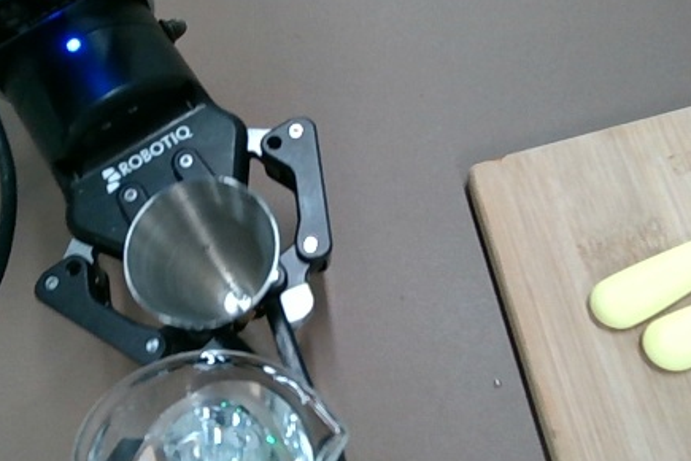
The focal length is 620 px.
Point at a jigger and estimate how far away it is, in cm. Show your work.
Location: (204, 239)
Edges: (124, 254), (278, 254)
Span in the image = 278 - 124 = 154 px
Physical span ≈ 4.7 cm
Distance = focal length * physical span / span in the image = 620 * 4.7 / 154 = 18.9 cm
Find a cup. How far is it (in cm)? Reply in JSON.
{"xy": [207, 457], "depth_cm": 12.5}
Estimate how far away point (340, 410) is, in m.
0.29
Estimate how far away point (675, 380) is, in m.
0.25
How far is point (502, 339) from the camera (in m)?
0.29
